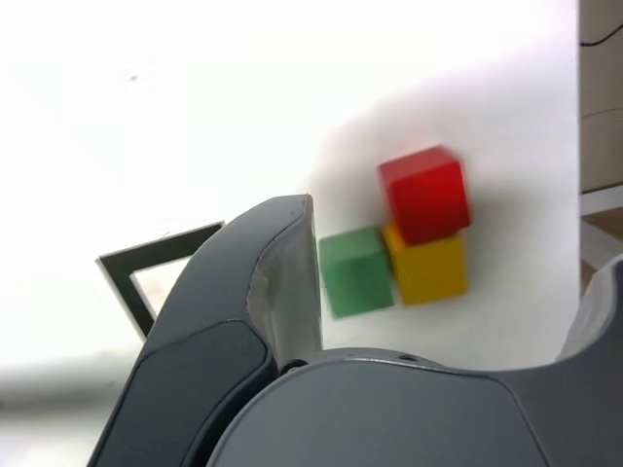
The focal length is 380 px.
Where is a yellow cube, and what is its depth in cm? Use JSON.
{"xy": [429, 269], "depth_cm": 22.5}
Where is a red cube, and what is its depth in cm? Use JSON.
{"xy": [422, 182], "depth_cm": 20.3}
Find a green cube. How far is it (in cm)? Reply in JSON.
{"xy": [355, 269], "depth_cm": 22.7}
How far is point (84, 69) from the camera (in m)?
0.220
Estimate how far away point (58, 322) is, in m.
0.292
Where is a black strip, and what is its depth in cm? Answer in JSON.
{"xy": [122, 263], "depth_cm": 27.0}
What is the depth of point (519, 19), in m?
0.206
